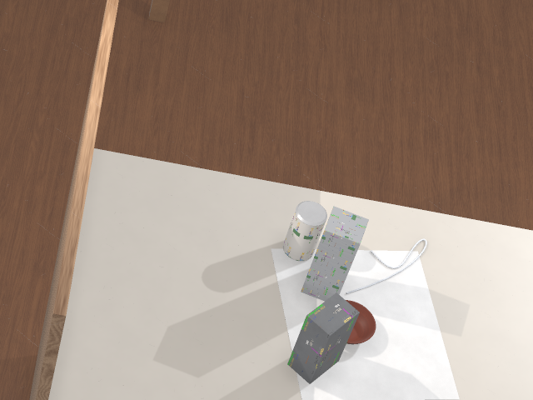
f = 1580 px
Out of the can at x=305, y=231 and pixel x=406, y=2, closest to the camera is the can at x=305, y=231.
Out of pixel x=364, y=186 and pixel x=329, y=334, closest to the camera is pixel x=329, y=334.
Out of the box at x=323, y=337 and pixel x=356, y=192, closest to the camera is the box at x=323, y=337.
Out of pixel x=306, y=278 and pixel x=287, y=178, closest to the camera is pixel x=306, y=278.
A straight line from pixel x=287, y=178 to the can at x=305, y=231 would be 1.3 m long.
